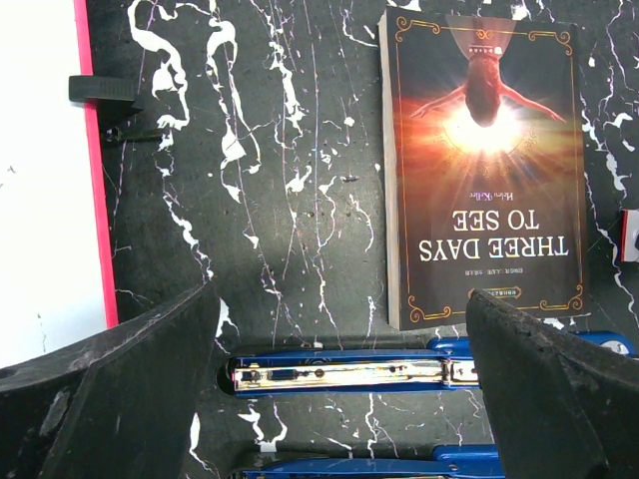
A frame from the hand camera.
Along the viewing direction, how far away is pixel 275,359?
26.2 cm

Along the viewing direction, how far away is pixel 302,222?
28.9 cm

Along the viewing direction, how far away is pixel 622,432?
6.2 cm

